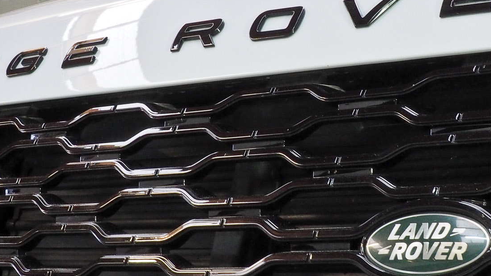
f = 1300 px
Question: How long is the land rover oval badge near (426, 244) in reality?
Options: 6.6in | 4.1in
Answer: 4.1in

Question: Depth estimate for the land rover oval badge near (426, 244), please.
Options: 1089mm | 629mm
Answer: 1089mm

